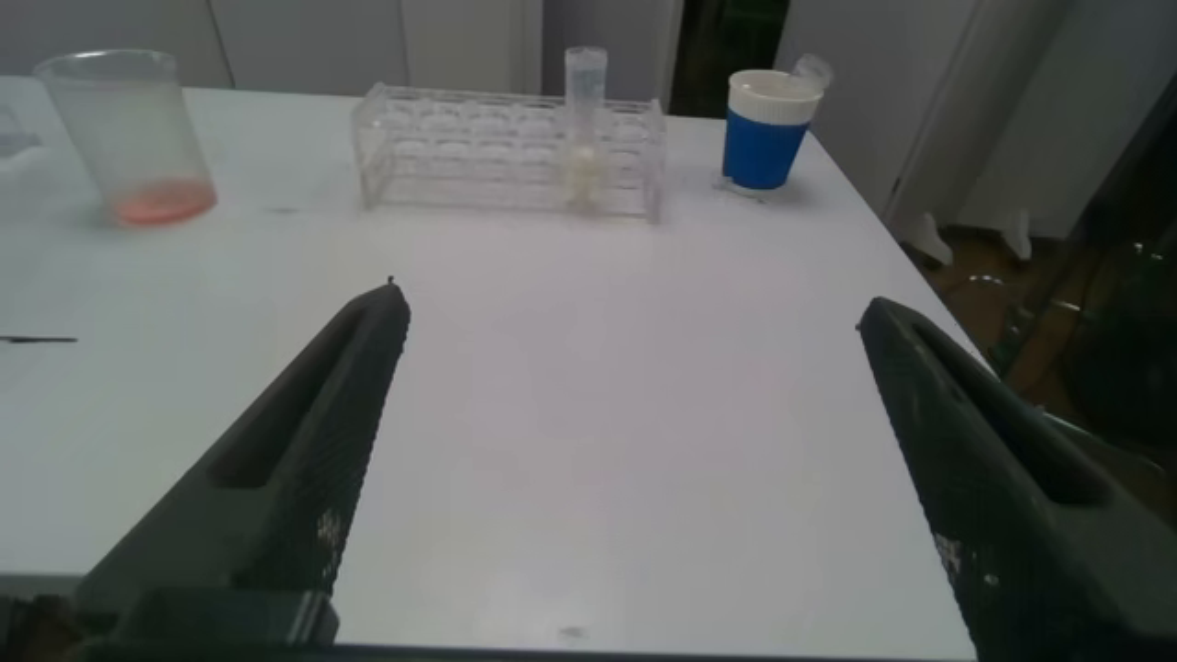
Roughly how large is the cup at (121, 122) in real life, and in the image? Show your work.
Actual size ≈ 12.3 cm
Edges: (100, 52), (153, 226)
Size in the image = √((153 − 100)² + (226 − 52)²) = 182 px
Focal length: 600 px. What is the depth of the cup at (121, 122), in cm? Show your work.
Depth = focal length × actual size ÷ size in the image = 600 × 12.3 ÷ 182 = 40.5 cm
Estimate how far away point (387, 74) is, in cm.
134.3
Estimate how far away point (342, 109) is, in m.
0.627
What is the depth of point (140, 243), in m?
0.424
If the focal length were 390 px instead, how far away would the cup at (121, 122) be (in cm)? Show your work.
Depth = focal length × actual size ÷ size in the image = 390 × 12.3 ÷ 182 = 26.4 cm
